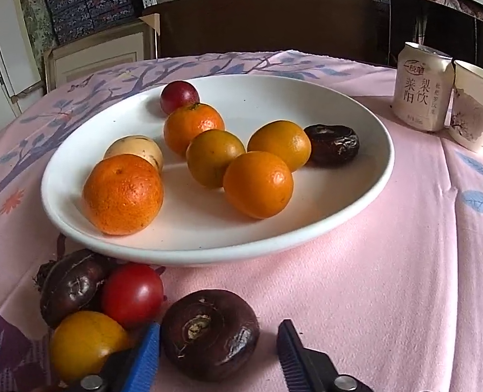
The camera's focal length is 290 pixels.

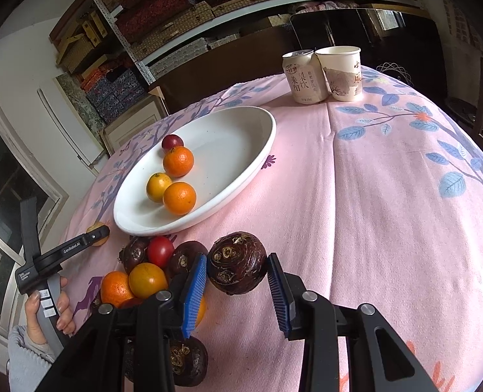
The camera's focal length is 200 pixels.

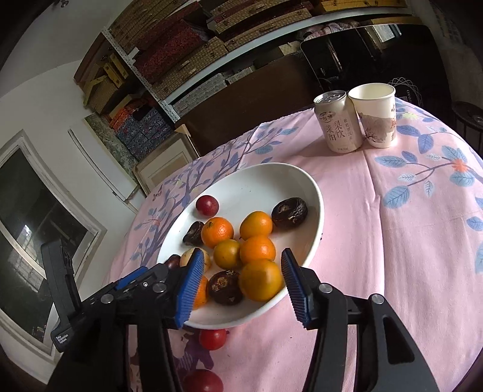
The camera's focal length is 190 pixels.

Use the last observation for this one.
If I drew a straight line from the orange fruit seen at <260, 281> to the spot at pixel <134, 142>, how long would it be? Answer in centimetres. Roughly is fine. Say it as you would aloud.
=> one hundred sixty-one centimetres
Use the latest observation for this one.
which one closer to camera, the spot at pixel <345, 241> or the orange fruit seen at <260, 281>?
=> the orange fruit seen at <260, 281>
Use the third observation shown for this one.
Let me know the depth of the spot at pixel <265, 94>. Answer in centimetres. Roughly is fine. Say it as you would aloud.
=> ninety centimetres
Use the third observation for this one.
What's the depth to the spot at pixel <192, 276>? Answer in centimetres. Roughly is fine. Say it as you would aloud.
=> nine centimetres
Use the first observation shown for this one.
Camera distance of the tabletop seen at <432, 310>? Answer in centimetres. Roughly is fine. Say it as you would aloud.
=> twelve centimetres
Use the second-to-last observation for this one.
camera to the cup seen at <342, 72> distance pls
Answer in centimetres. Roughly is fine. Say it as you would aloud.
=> twenty-two centimetres
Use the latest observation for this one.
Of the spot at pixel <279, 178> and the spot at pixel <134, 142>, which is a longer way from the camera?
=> the spot at pixel <134, 142>
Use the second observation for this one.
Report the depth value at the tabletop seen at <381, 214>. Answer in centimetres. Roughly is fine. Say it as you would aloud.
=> thirteen centimetres
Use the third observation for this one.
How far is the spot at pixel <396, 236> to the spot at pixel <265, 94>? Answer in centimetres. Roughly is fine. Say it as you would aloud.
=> one hundred centimetres
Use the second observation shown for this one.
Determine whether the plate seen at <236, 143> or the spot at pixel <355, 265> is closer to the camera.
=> the spot at pixel <355, 265>
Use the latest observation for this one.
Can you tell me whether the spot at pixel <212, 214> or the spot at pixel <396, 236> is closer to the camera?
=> the spot at pixel <396, 236>
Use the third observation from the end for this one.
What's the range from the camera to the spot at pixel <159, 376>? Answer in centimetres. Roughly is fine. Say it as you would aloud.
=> ten centimetres
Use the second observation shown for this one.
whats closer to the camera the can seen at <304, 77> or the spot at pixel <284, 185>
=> the spot at pixel <284, 185>
